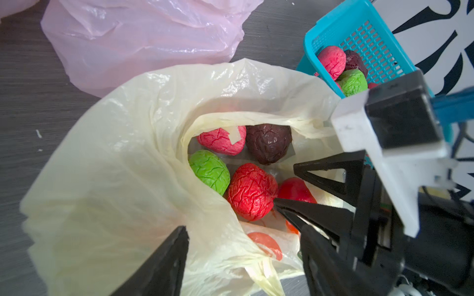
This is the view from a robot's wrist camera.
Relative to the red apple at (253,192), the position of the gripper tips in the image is lower.
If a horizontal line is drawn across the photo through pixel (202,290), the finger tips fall above it.
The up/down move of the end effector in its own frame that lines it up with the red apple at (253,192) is 45 millimetres down.
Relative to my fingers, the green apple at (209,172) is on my left.
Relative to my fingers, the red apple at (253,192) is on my right.
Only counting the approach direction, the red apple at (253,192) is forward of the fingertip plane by 84 millimetres.
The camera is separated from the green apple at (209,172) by 179 millimetres.
